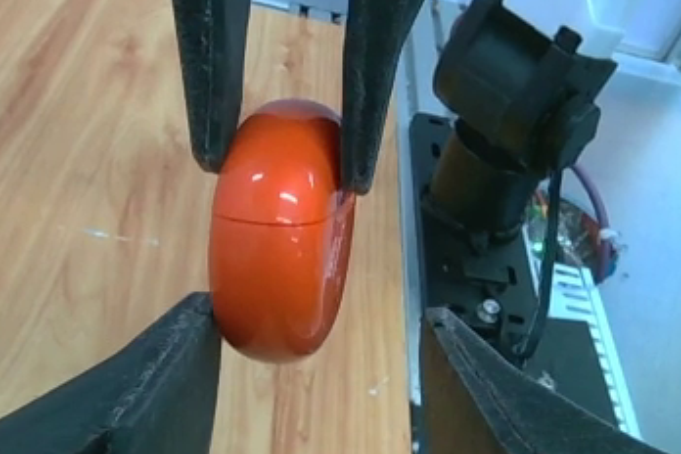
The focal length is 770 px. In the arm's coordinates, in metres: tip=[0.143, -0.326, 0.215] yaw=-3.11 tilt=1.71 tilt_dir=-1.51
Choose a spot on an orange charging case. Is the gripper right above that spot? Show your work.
Orange charging case: at (282, 212)
Spot straight below the gripper: (315, 315)
Gap right in the image ≈ -0.011 m
Gap up in the image ≈ -0.009 m (measured parallel to the ground, though from here the point appears above the landing spot)
Image right, in the arm's axes = (cos(yaw), sin(yaw)) = (cos(-3.11), sin(-3.11)) = (-1.000, -0.032)
Image up, in the arm's axes = (-sin(yaw), cos(yaw)) = (0.032, -1.000)
Move = gap right × image right + gap up × image up = -0.011 × (-1.000, -0.032) + (-0.009) × (0.032, -1.000) = (0.011, 0.009) m
New position = tip + move = (0.143, -0.326) + (0.011, 0.009) = (0.154, -0.317) m
Length of the move = √(0.011² + 0.009²) = 0.014 m
Lined up (within 0.02 m)? 0.014 < 0.02, so yes
